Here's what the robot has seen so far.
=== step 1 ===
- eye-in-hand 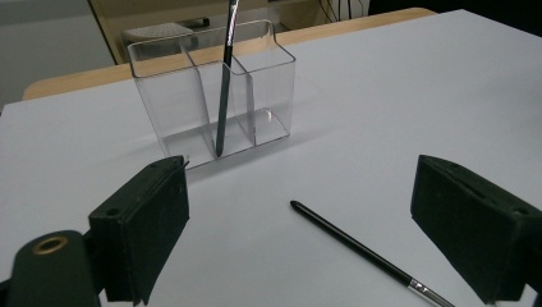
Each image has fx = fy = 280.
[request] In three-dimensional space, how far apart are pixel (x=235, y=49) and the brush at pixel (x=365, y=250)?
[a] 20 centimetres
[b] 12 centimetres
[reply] a
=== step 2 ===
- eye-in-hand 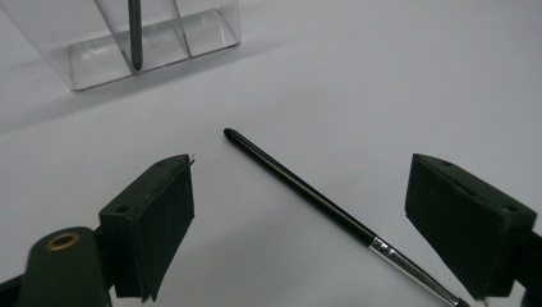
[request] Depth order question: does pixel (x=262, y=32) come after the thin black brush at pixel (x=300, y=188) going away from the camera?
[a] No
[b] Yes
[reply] b
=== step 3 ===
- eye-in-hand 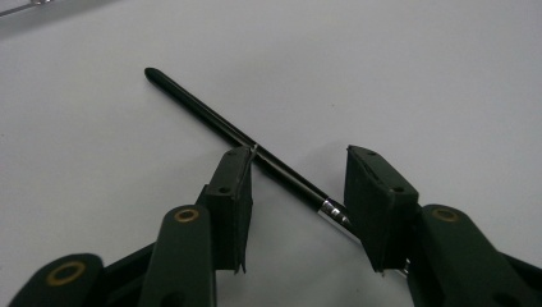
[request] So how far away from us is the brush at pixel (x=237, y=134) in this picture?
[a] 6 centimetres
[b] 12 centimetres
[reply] b
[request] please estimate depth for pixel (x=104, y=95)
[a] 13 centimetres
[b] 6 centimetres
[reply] a
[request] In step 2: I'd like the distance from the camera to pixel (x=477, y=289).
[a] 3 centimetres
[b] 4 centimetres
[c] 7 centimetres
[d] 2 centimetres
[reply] c
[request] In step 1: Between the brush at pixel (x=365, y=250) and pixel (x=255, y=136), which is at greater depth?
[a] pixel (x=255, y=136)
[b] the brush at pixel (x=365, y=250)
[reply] a
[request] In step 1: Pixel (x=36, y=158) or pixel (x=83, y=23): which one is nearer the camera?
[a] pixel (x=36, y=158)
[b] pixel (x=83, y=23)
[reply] a
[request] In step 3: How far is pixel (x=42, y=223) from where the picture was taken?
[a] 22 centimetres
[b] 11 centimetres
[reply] b
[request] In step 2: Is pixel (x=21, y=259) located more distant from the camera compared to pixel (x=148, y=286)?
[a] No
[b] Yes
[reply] b
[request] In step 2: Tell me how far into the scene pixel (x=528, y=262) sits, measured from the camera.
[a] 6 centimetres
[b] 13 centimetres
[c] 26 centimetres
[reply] a
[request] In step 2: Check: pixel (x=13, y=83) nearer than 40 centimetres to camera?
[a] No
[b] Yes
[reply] b
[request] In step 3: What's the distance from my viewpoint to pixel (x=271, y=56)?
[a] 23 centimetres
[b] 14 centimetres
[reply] b
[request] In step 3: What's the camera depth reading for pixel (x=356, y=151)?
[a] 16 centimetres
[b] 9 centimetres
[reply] b
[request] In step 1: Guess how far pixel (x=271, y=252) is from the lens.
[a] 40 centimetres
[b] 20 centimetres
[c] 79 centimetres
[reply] b
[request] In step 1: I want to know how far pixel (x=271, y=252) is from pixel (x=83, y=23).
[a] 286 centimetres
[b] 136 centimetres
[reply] b
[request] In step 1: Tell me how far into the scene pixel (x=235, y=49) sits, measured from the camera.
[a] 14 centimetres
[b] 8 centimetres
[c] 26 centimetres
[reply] c
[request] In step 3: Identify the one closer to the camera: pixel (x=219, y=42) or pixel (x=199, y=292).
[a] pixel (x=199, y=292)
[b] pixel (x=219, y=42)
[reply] a
